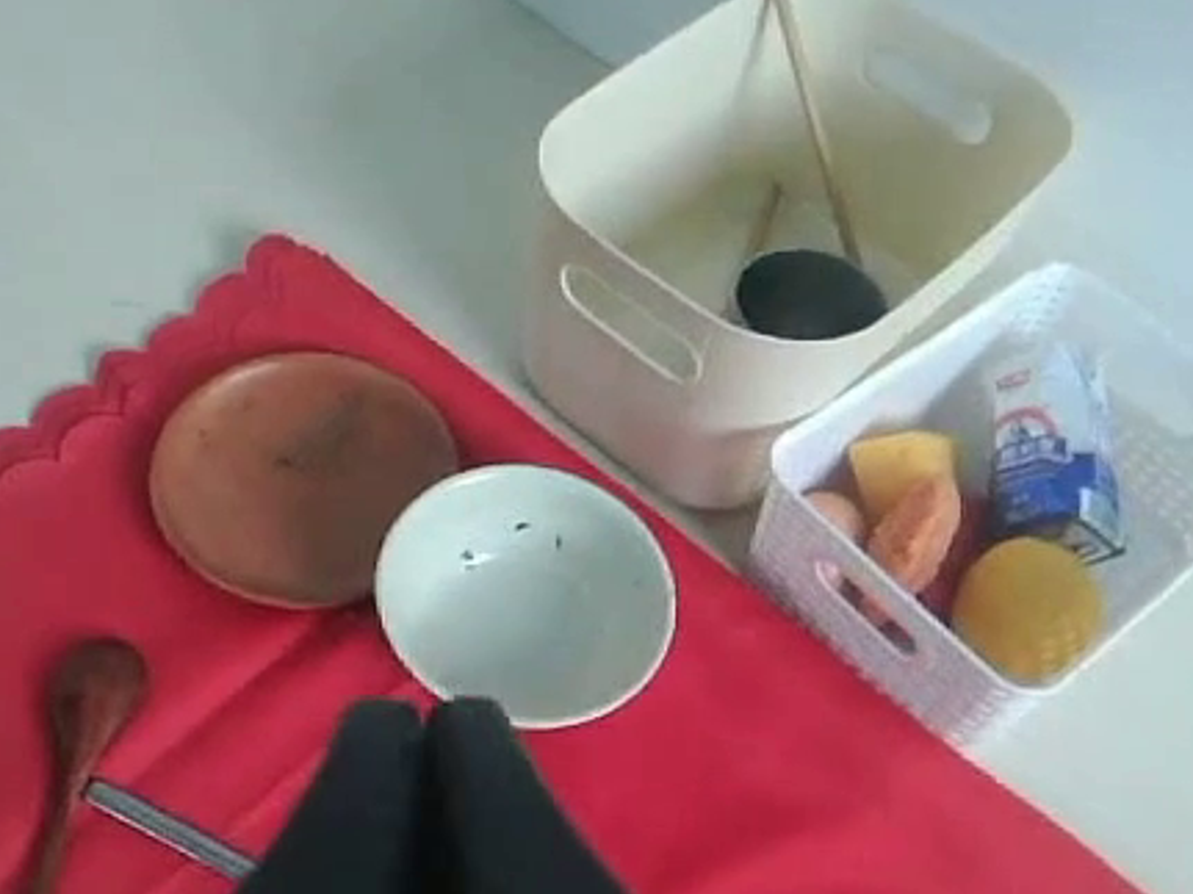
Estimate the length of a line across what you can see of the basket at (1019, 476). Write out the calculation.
Real size ≈ 22.1 cm
Edges: (831, 644), (1173, 341)
Size in pixels = sqrt((1173 - 831)^2 + (644 - 341)^2) = 457 px
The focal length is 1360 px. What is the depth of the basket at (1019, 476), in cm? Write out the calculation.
Distance from the camera = focal length * real size / size in pixels = 1360 * 22.1 / 457 = 65.8 cm
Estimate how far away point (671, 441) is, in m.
0.643
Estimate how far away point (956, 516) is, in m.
0.613
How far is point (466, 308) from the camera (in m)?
0.759
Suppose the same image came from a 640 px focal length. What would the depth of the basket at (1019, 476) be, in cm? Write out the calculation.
Distance from the camera = focal length * real size / size in pixels = 640 * 22.1 / 457 = 30.9 cm
